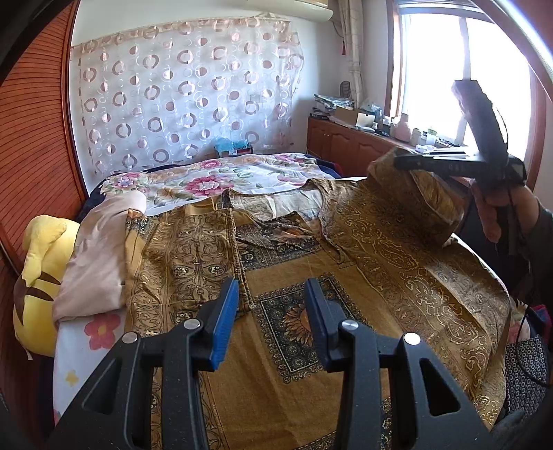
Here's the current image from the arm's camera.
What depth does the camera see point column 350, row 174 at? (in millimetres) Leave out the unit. 1750
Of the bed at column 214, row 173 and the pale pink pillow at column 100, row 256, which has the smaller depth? pale pink pillow
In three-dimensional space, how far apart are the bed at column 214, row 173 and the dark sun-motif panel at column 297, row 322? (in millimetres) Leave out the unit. 1146
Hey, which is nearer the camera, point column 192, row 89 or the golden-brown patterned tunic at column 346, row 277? golden-brown patterned tunic at column 346, row 277
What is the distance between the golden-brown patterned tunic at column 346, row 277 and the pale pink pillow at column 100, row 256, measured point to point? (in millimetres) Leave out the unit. 330
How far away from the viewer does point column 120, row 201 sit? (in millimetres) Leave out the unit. 309
